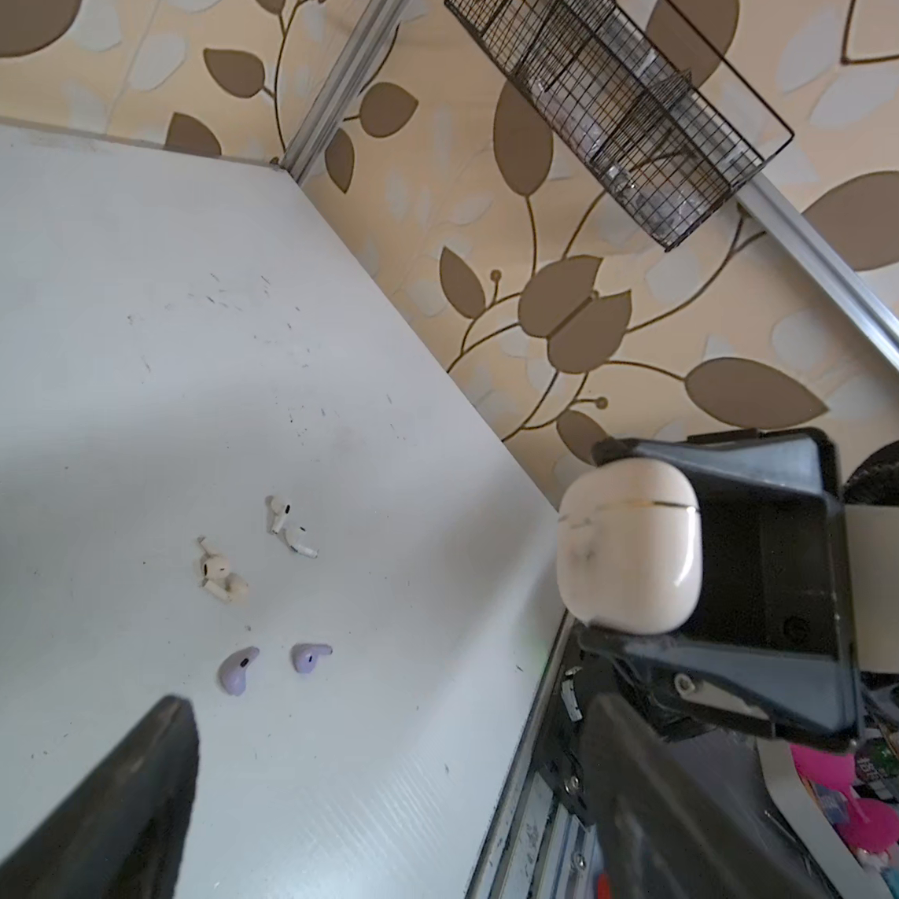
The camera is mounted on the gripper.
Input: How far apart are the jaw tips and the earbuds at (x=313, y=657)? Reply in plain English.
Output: The separation between the fingertips and the earbuds at (x=313, y=657) measures 29.1cm.
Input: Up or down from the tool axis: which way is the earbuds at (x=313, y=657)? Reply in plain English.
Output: To aim directly at the earbuds at (x=313, y=657), the end effector must shift, in its own frame, down.
